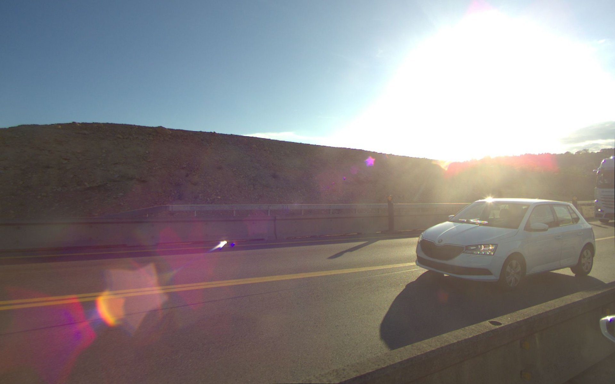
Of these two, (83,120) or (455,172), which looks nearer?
(83,120)

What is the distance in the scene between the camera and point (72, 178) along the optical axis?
1302cm

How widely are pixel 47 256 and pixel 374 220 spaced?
10.4m

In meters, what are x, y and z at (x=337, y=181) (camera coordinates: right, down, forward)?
(1.75, -0.77, 20.16)

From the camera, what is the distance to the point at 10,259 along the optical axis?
6613mm

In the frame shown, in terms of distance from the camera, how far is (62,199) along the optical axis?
1195 centimetres

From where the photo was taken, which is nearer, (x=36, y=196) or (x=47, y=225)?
(x=47, y=225)

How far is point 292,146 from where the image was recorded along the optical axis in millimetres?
22865

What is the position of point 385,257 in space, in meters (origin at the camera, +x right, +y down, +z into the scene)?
(1.78, 1.43, 7.41)

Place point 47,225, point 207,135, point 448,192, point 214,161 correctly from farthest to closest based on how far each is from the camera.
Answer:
point 448,192 > point 207,135 > point 214,161 > point 47,225

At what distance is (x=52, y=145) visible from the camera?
562 inches

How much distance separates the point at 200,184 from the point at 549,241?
543 inches

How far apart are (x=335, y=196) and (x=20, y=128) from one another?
1543 cm

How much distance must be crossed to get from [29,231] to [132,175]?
21.8ft

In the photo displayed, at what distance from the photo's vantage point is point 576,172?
164 ft

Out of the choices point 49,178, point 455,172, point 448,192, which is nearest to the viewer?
point 49,178

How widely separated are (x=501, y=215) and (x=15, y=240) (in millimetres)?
11856

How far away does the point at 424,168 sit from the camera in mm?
28608

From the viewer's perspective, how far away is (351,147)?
88.5 feet

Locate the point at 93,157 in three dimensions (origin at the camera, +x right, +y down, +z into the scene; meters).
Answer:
(-9.93, -1.61, 14.46)

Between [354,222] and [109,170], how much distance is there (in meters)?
11.0

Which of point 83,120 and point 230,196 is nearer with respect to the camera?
point 230,196

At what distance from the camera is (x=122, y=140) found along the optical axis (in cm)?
1616
